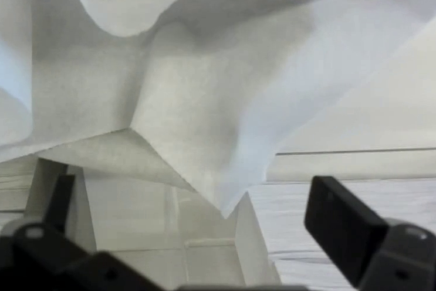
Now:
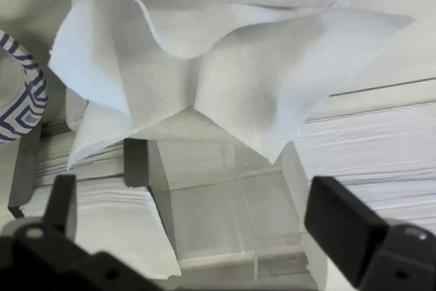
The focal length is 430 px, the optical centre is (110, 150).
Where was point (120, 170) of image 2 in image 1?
[22, 204]
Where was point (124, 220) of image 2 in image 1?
hidden
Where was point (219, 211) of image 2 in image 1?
hidden
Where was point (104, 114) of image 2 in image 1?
[0, 111]
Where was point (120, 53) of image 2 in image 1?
[28, 17]
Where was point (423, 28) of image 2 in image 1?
[413, 83]
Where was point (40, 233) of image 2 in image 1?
on the gripper
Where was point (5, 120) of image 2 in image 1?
out of view
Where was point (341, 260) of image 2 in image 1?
on the gripper
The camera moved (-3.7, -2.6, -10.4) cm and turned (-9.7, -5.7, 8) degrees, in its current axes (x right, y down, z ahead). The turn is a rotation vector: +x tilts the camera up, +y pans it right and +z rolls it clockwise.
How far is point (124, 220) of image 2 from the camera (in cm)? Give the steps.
Same point in image 1: hidden, so can't triangulate
Depth ≈ 39.6 cm
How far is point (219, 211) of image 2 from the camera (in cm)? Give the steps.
Same point in image 1: hidden, so can't triangulate
Depth ≈ 55.1 cm
